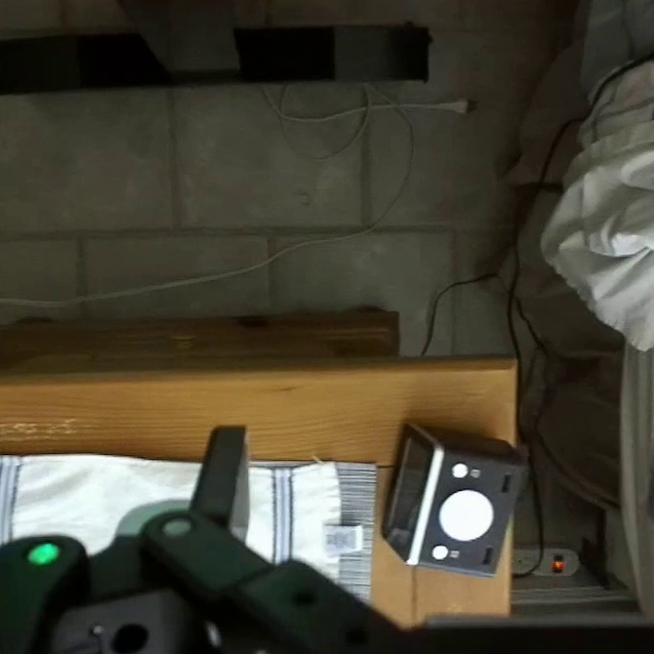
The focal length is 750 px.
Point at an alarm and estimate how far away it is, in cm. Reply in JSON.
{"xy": [466, 517], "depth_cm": 56.2}
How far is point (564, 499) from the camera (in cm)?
124.1
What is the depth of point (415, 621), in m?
0.656
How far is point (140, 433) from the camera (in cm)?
61.2
